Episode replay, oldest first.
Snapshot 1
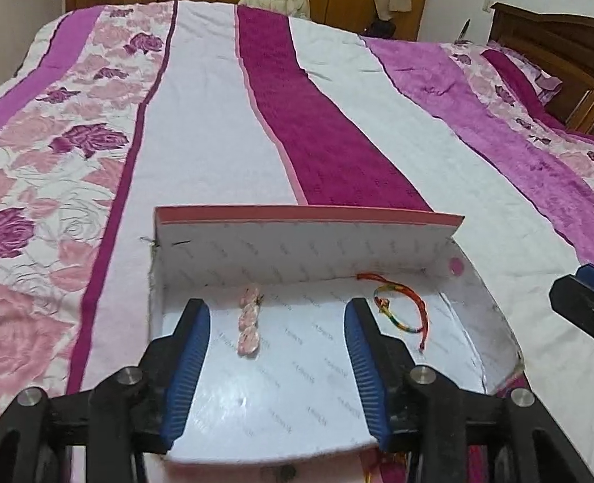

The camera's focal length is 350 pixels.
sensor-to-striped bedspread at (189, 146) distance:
459 millimeters
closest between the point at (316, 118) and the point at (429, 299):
the point at (429, 299)
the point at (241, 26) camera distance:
931 millimeters
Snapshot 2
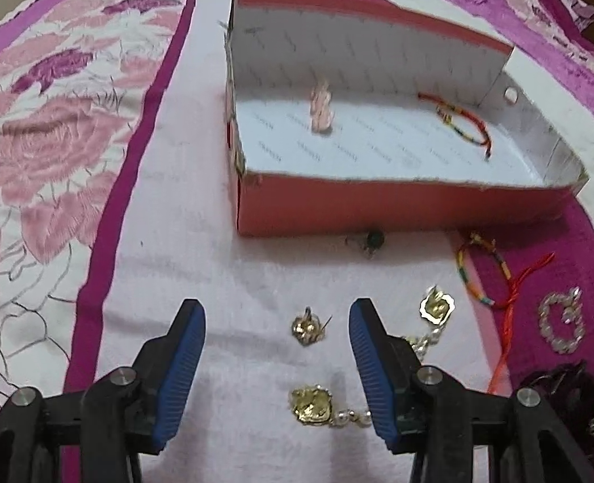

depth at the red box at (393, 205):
176 millimeters
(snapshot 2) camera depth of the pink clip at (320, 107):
248 millimeters
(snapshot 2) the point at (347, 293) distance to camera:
173 millimeters
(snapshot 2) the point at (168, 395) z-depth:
73 millimeters
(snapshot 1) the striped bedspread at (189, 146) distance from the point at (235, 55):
546 millimeters
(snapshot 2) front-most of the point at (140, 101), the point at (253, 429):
the point at (253, 429)
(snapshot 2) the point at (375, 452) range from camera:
129 millimeters
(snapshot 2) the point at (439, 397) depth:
66 millimeters
